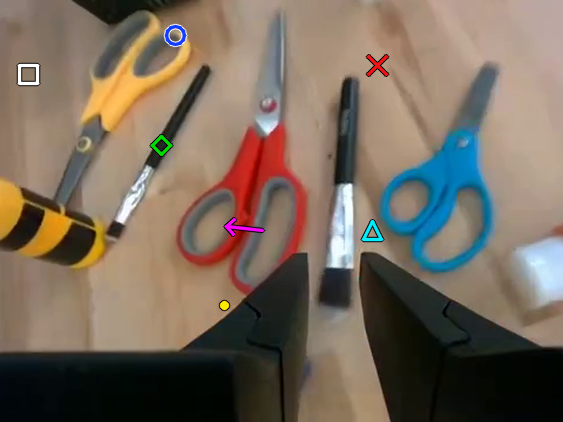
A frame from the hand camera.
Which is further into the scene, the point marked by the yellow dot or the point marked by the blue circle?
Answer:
the point marked by the blue circle
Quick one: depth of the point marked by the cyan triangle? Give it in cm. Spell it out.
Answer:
twenty-one centimetres
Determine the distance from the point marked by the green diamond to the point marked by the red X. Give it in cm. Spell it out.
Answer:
fifteen centimetres
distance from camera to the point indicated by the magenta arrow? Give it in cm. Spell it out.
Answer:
twenty-three centimetres
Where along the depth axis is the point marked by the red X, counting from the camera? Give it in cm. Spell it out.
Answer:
twenty-four centimetres
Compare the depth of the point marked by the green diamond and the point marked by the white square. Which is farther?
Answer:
the point marked by the white square
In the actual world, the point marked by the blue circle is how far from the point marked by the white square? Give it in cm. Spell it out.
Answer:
fourteen centimetres
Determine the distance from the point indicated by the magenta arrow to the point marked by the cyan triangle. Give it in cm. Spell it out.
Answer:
nine centimetres
